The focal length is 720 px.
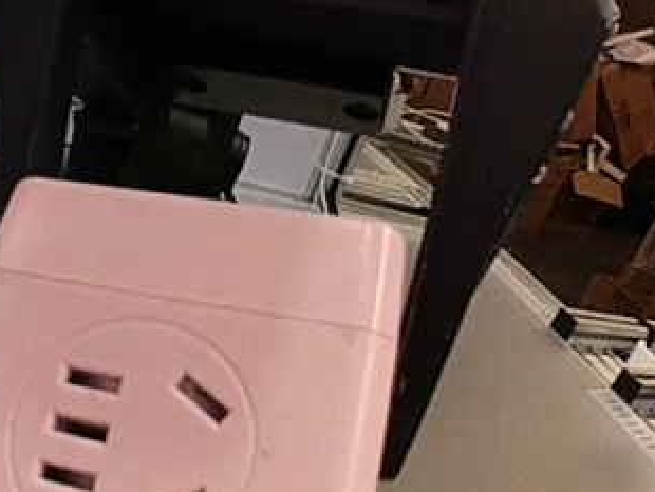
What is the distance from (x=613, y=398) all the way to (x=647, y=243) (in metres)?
2.98

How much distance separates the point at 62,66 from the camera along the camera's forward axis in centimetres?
11.4

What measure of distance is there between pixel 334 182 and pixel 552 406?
35.5 cm

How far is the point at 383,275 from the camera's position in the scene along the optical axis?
0.09 meters

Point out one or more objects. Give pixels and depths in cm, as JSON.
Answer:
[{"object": "cube", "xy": [161, 450], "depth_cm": 8.2}]

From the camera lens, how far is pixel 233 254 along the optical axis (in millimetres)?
94

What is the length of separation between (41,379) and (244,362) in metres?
0.03

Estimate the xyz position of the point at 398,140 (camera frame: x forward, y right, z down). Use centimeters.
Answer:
(123.7, 12.4, -18.1)

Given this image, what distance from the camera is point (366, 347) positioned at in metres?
0.09

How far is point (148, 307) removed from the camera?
0.296 ft

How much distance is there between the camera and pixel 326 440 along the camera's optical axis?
8.3 centimetres

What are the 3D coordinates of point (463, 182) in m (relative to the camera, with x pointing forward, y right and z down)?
(0.101, 0.019, -0.009)

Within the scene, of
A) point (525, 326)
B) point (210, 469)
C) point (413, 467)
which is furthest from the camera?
point (525, 326)

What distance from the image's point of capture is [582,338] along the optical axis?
0.76 metres

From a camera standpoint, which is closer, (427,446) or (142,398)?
(142,398)

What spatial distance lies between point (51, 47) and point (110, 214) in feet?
0.12

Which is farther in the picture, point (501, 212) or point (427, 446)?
point (427, 446)

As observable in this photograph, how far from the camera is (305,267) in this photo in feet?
0.31
